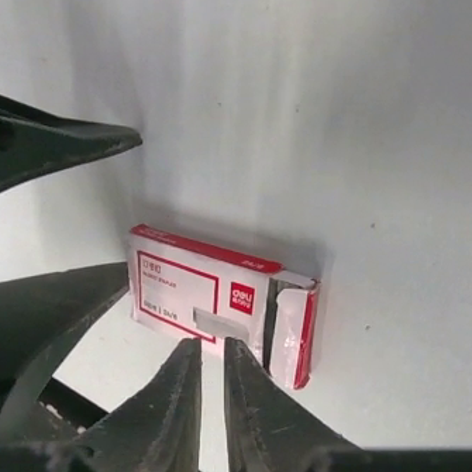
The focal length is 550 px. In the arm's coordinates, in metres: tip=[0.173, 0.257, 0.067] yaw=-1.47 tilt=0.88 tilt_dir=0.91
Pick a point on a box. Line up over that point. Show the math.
Box: at (196, 289)
Spot straight below the gripper: (285, 314)
Offset right in the picture ≈ -0.036 m
Offset up in the picture ≈ 0.001 m
Picture right, in the arm's axes = (cos(yaw), sin(yaw)) = (cos(-1.47), sin(-1.47)) = (0.101, -0.995)
Picture up, in the arm's axes = (-sin(yaw), cos(yaw)) = (0.995, 0.101)
Move = offset right · picture right + offset up · picture up = -0.036 · (0.101, -0.995) + 0.001 · (0.995, 0.101) = (-0.003, 0.036) m
New position = tip + move = (0.173, 0.257) + (-0.003, 0.036) = (0.170, 0.293) m
Distance to move = √((-0.003)² + 0.036²) = 0.036 m
Lined up before moving (within 0.02 m)? 0.036 ≥ 0.02, so no
